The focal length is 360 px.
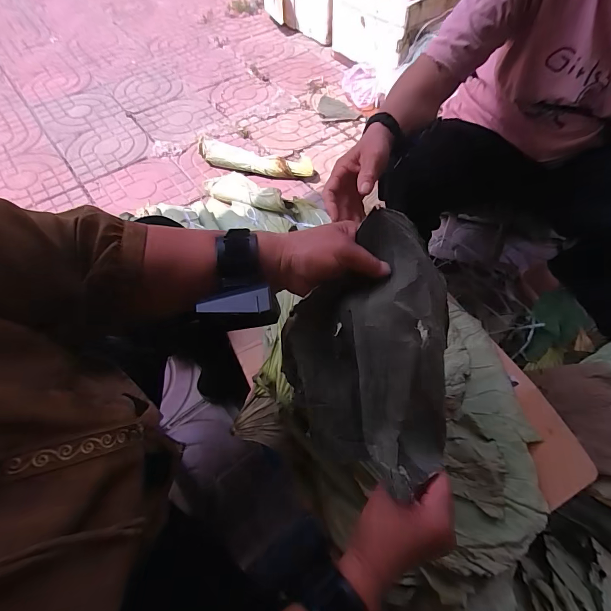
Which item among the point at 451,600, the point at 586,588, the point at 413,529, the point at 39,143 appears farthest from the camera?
the point at 39,143

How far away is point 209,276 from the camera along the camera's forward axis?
12.54 inches

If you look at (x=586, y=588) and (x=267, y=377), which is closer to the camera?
(x=267, y=377)

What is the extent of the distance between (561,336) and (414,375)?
2.123ft

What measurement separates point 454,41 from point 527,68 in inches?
6.76

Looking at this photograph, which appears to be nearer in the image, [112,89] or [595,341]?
[595,341]

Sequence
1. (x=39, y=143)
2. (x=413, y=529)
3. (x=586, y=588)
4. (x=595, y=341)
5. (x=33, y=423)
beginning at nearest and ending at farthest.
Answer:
(x=33, y=423)
(x=413, y=529)
(x=586, y=588)
(x=595, y=341)
(x=39, y=143)

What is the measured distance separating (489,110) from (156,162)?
1058mm

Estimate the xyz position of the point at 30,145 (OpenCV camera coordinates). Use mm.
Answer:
(-1049, -613, 1365)

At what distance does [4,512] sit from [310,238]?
0.267 m

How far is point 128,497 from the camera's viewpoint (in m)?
0.244

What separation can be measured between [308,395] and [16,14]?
2.693 meters

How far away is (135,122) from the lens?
4.563 feet

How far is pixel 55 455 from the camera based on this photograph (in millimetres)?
209

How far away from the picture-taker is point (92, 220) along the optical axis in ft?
0.965

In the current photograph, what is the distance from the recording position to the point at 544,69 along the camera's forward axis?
61.7cm

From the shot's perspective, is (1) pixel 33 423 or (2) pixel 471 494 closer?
(1) pixel 33 423

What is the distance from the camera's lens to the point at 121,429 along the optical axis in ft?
0.820

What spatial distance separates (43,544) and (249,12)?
2.460 metres

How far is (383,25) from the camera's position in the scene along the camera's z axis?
1.420 meters

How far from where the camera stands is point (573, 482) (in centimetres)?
48.7

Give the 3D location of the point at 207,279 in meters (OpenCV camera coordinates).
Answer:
(-0.088, -0.023, 0.319)

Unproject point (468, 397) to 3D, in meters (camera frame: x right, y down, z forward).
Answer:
(0.234, 0.133, 0.515)
